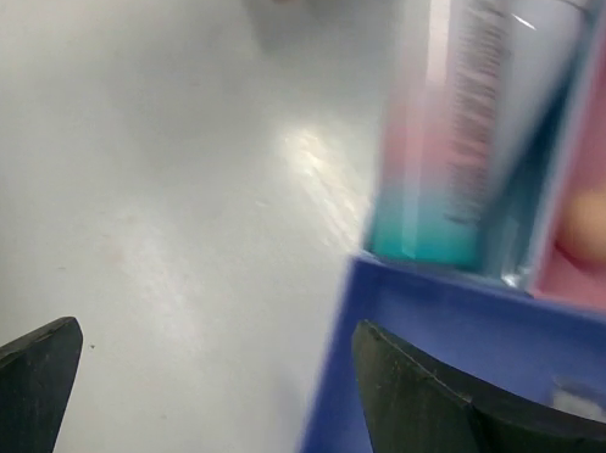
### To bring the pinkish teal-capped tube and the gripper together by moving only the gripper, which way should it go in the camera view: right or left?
right

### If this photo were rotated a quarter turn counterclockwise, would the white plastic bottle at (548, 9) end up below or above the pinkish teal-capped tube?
above

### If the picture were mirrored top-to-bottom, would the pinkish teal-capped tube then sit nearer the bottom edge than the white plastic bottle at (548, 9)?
no

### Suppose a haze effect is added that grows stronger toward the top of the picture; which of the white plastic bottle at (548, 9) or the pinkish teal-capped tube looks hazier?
the white plastic bottle

